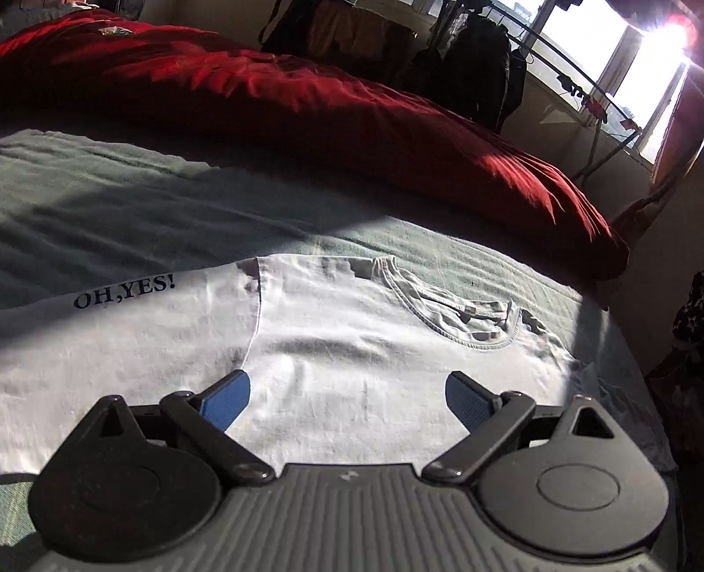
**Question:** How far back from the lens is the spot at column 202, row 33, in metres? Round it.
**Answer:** 0.60

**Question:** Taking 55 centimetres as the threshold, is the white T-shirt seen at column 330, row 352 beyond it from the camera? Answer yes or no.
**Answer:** No

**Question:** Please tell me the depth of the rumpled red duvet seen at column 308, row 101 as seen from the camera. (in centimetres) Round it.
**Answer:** 46

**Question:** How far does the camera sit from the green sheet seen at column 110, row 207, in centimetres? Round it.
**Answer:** 27

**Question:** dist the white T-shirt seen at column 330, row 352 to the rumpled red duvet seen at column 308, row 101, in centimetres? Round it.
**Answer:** 42

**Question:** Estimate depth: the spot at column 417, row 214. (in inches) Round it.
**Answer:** 20

